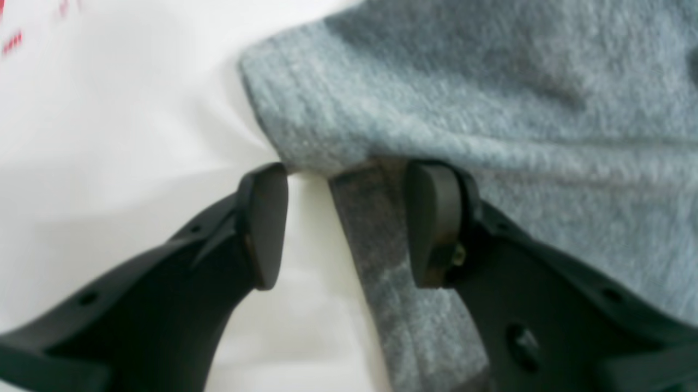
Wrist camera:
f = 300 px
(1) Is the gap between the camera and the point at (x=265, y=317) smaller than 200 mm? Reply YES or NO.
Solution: YES
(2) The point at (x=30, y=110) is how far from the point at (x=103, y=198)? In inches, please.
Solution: 2.0 in
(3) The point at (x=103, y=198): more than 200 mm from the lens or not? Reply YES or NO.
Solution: NO
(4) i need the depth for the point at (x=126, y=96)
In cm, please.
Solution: 12.0 cm
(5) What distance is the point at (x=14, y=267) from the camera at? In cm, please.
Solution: 14.6 cm
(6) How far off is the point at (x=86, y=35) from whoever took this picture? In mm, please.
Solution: 119 mm
